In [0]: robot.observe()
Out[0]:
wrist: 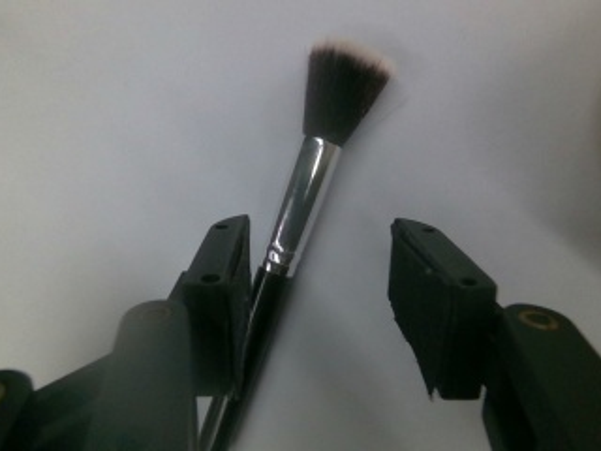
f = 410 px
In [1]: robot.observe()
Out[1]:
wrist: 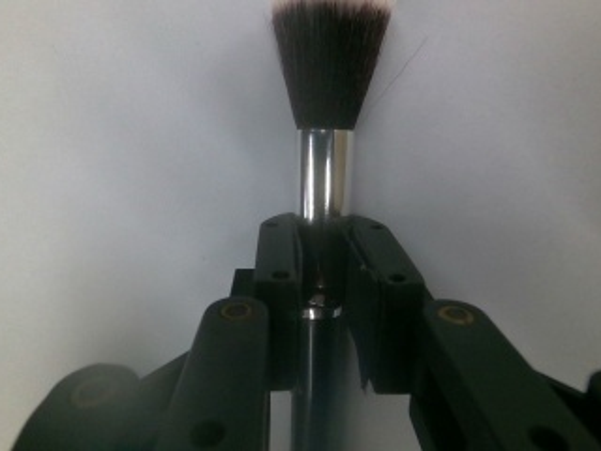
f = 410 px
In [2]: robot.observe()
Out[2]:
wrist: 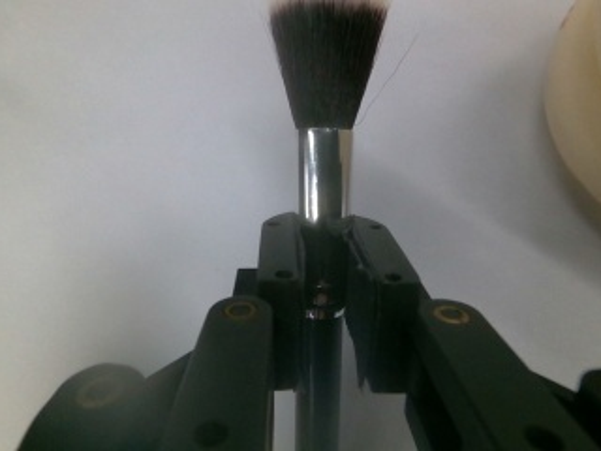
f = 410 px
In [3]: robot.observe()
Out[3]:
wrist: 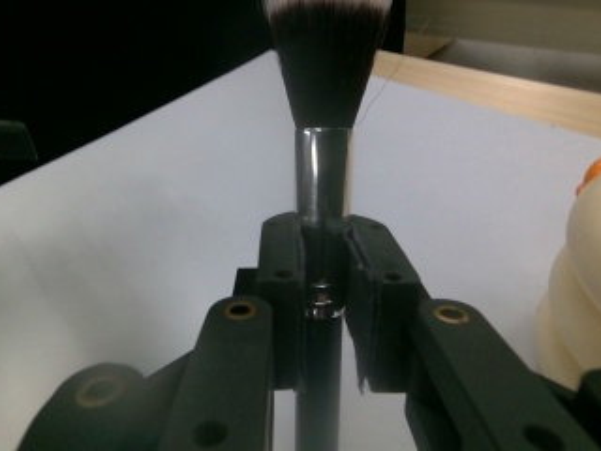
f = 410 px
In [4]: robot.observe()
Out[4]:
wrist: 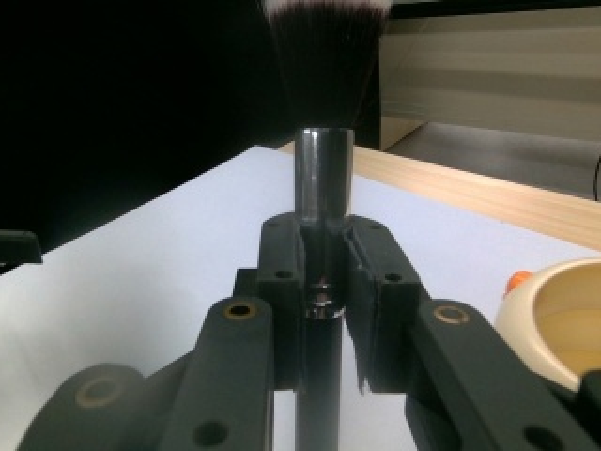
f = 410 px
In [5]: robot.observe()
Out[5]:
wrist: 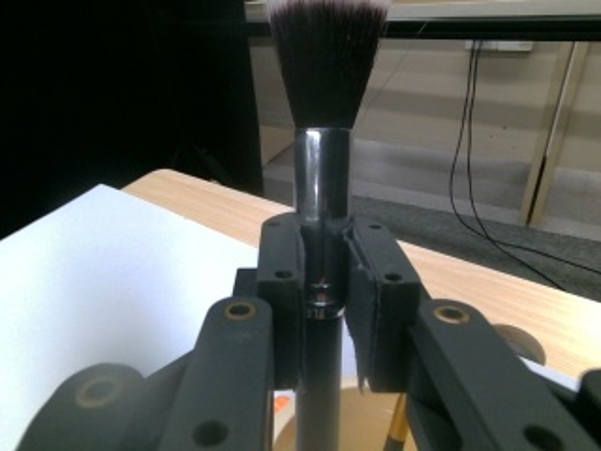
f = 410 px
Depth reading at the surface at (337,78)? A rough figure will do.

77 mm.

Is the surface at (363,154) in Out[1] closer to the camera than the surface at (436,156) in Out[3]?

Yes.

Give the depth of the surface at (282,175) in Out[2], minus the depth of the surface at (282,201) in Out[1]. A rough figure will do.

50 mm.

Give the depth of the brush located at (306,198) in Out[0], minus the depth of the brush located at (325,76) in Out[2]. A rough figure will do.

56 mm.

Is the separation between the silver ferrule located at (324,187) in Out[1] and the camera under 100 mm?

Yes.

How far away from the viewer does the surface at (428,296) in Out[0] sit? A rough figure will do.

76 mm.

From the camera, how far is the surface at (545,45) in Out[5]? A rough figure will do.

1120 mm.

